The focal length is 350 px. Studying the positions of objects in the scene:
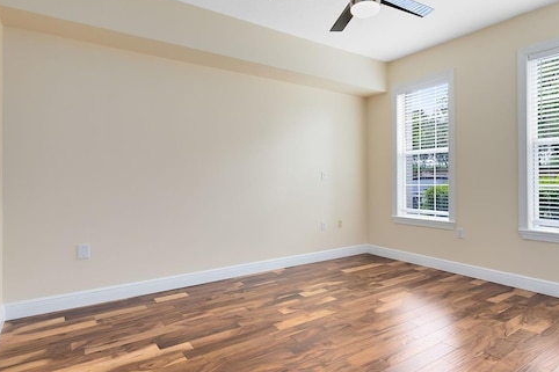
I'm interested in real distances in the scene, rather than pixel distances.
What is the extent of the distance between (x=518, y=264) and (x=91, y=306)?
164 inches

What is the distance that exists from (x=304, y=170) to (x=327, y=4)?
202 cm

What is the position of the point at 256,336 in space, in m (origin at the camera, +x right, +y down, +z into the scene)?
(-0.16, 1.09, 2.51)

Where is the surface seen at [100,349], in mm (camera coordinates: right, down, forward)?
(-1190, 1097, 2411)

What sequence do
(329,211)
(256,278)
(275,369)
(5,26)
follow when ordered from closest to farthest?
1. (275,369)
2. (5,26)
3. (256,278)
4. (329,211)

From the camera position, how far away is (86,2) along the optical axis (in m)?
2.98

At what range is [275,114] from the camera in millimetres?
4381

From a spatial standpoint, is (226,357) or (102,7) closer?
(226,357)

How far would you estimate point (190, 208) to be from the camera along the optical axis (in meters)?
3.81

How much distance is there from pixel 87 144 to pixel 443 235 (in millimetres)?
3973

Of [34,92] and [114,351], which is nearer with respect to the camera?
[114,351]

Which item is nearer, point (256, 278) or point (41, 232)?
point (41, 232)

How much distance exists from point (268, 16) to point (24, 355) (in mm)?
3428

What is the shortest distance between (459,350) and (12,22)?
4.11 metres

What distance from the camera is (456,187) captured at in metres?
4.00

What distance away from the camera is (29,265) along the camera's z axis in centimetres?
306

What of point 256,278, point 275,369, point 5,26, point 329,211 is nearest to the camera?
point 275,369

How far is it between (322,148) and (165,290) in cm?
264

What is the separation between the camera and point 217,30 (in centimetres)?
355

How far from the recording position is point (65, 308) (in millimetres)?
3165

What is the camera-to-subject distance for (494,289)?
337cm

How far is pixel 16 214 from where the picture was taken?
9.92 ft

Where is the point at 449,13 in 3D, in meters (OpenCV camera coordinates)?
(1.70, -1.72, 3.39)
